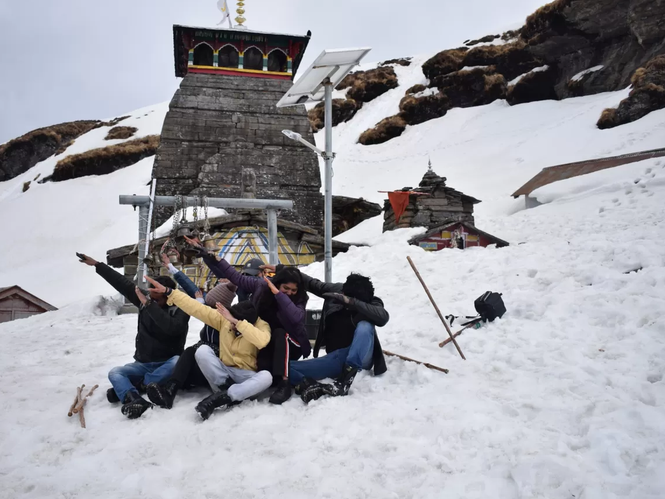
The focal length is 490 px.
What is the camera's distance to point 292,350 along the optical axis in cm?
547

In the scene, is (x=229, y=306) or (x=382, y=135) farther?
(x=382, y=135)

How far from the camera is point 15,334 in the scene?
940 centimetres

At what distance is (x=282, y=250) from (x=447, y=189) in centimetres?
627

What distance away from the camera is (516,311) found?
22.5ft

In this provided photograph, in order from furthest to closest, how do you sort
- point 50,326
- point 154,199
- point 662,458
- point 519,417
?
1. point 50,326
2. point 154,199
3. point 519,417
4. point 662,458

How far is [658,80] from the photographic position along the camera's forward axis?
3020 cm

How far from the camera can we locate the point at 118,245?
2713 centimetres

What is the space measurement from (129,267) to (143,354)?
8221 millimetres

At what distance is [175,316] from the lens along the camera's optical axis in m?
5.30

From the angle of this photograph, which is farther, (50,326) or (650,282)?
(50,326)

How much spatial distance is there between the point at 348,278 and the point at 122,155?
3917 centimetres

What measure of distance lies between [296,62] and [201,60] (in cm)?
383

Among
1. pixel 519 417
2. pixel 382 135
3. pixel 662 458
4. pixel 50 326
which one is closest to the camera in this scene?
pixel 662 458

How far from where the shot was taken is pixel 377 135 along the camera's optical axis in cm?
4258

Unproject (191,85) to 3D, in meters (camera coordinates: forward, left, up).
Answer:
(18.78, 5.51, 6.40)

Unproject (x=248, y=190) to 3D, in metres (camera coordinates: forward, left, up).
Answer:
(15.49, 2.69, 1.89)

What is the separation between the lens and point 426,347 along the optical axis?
250 inches

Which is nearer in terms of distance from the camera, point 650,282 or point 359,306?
point 359,306

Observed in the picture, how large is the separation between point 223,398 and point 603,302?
4.84 metres

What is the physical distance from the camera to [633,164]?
18898mm

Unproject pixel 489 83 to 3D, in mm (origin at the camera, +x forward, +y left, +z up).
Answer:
(43148, -13686, 14529)

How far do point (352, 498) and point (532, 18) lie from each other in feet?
155
